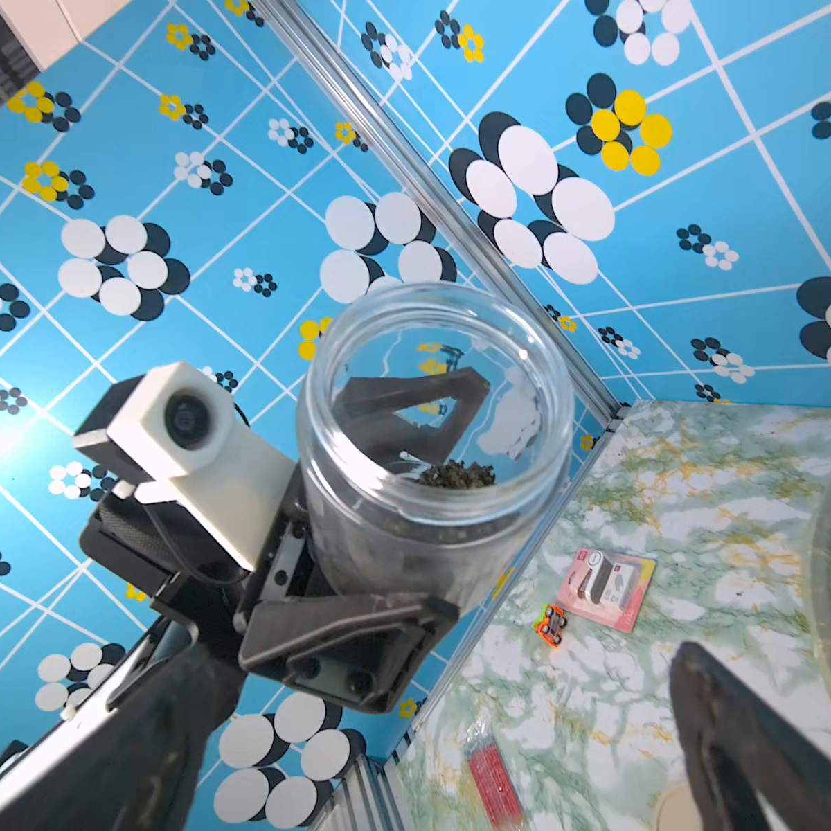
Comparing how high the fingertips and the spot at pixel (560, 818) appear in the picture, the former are higher.
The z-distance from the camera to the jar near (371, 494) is 12.2 cm.
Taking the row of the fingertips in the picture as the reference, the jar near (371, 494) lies above it.
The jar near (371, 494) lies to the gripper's left.
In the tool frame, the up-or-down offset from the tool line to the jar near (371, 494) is 1.4 cm up.
